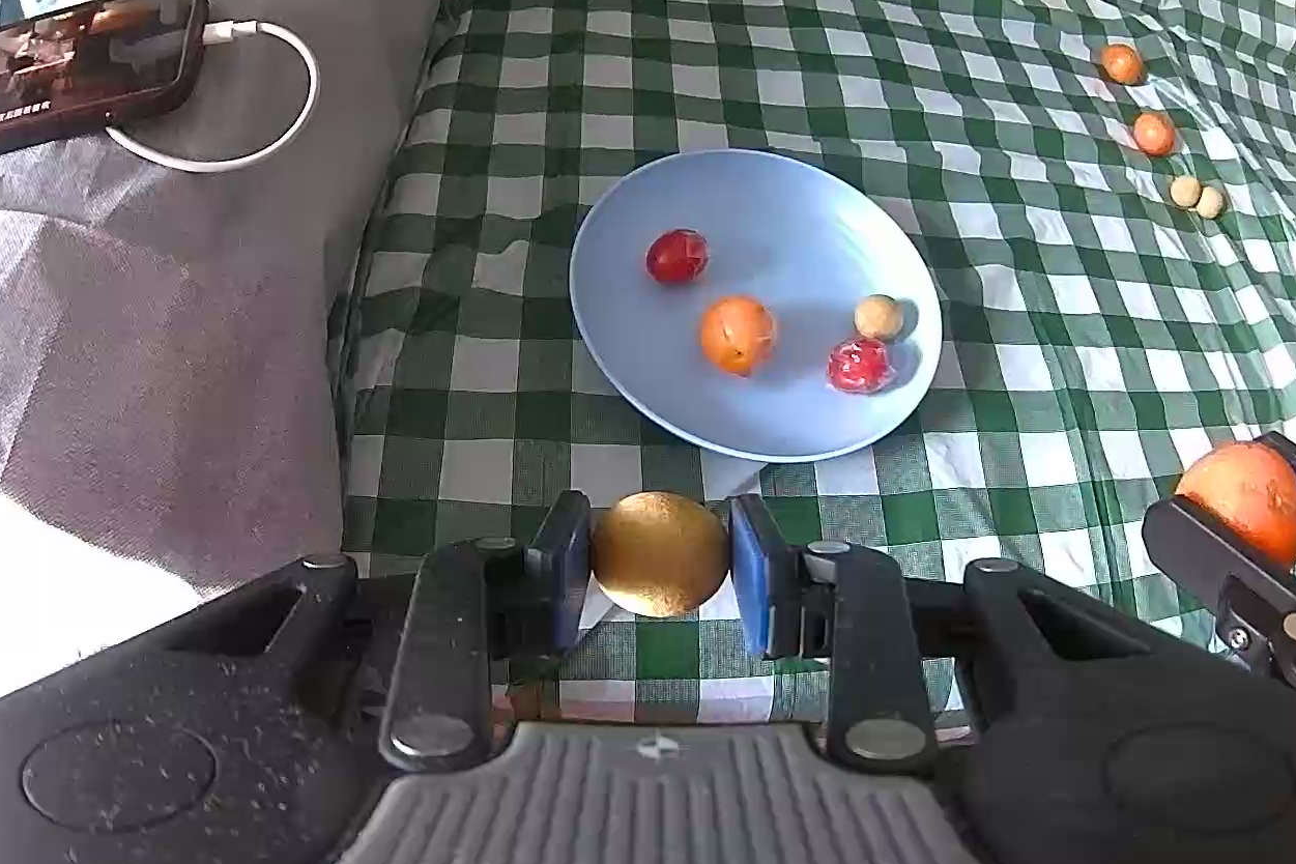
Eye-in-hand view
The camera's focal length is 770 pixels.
Q1. Depth reading at the light blue plate @ (798, 238)?
A1. 0.439 m

Q2. how wide would u say the light blue plate @ (798, 238) is
A2. 0.196 m

Q3. Which is at a greater distance from the camera, the phone @ (107, 61) or the red fruit @ (677, 257)?
A3. the red fruit

